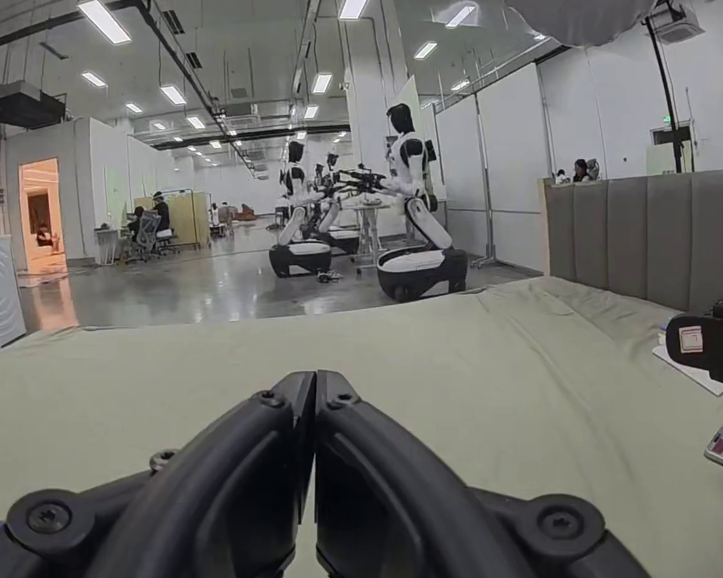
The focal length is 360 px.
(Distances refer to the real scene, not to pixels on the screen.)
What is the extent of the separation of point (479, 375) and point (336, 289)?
2.89 meters

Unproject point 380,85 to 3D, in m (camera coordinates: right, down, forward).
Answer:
(0.441, -3.722, 5.924)

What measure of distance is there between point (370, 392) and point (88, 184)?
766.2 centimetres

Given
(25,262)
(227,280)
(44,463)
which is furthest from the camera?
(25,262)

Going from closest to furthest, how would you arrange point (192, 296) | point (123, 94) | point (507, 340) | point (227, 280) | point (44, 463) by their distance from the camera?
1. point (44, 463)
2. point (507, 340)
3. point (192, 296)
4. point (227, 280)
5. point (123, 94)

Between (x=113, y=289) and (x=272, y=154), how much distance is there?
5.18 m

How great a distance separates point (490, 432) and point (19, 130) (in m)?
9.43

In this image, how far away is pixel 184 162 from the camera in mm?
7422

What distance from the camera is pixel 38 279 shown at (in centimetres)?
487.5

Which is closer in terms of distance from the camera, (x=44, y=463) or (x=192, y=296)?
(x=44, y=463)

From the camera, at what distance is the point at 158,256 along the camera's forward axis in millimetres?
6667

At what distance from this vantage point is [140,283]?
4.59m

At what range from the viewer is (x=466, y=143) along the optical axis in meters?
3.73

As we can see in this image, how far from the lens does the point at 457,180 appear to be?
4128 millimetres

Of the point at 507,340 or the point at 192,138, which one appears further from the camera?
the point at 192,138

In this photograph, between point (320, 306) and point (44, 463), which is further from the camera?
point (320, 306)

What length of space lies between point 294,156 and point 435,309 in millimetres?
3467

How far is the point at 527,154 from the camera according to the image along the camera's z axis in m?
2.78

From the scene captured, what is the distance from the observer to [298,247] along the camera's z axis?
4076 millimetres

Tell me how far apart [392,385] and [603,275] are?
83.0 centimetres

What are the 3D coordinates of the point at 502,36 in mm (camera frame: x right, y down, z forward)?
(4008, -6364, 7439)

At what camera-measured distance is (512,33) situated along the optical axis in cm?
730.9

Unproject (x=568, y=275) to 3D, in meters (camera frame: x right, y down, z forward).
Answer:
(0.768, -0.021, 1.211)
